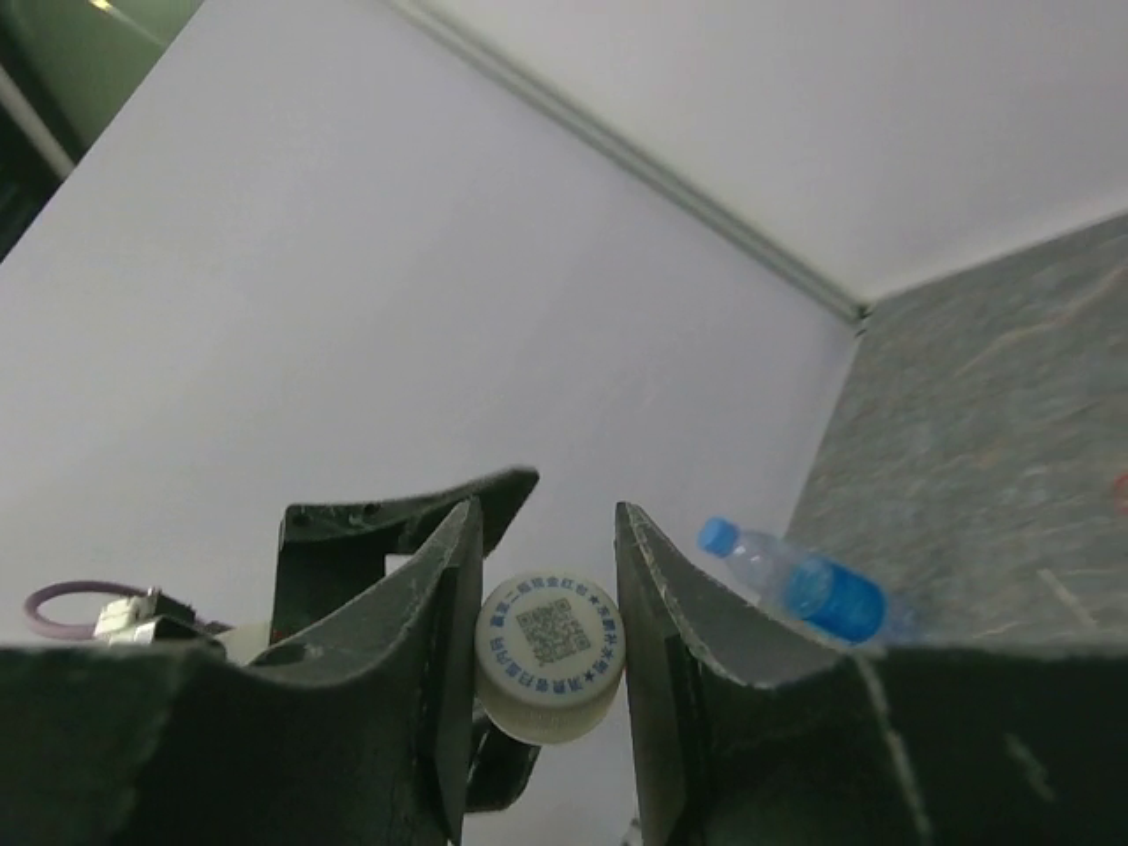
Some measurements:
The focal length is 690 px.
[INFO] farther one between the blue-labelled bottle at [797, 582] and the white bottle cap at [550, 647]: blue-labelled bottle
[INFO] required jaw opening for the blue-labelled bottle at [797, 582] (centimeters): 5.8
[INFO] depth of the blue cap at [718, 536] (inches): 23.3
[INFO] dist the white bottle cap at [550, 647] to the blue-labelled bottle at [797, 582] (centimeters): 54.3
